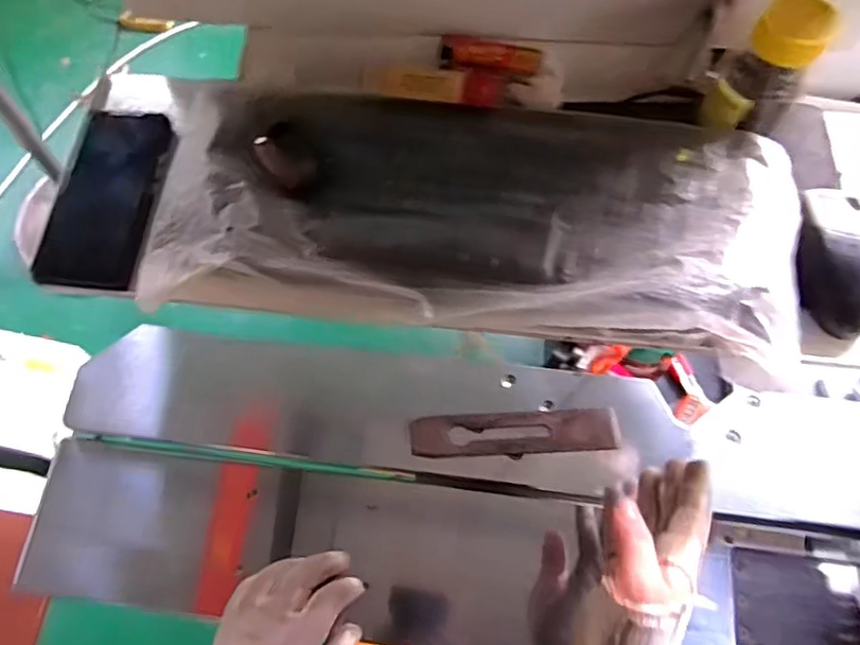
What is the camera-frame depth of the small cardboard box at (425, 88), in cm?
48.7
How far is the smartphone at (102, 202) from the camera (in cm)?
50.9
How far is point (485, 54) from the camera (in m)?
0.49
